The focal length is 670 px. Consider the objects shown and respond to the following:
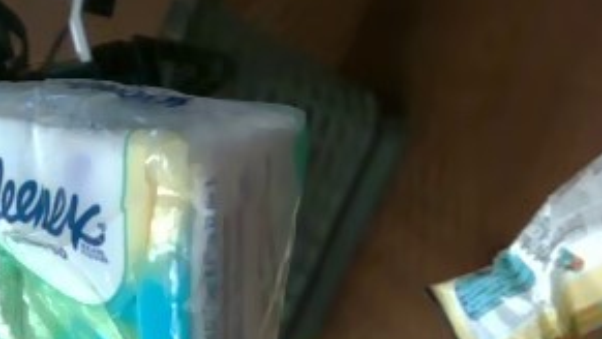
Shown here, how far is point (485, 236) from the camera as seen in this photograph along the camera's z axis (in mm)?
599

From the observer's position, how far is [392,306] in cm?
68.0

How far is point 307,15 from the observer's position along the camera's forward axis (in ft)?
3.54

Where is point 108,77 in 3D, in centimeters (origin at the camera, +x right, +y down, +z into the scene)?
(-13.5, -6.5, 46.1)

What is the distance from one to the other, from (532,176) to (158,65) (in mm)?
314

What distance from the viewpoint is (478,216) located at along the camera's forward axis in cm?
61.9

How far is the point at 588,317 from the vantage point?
0.42 m

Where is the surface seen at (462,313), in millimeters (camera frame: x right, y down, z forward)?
(112, 103, 493)

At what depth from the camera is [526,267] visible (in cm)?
47.8

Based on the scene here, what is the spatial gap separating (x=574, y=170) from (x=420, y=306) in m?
0.18

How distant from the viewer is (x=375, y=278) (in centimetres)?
73.1

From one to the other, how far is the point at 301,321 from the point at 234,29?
1.115 feet

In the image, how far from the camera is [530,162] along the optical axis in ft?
1.93

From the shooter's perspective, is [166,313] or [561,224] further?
[561,224]

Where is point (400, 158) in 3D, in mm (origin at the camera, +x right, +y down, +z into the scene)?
(107, -11, 791)

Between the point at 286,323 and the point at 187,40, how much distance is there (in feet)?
1.15

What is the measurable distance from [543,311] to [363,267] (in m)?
0.34

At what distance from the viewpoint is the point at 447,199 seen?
672 millimetres

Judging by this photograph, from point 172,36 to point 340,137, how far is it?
0.743 ft
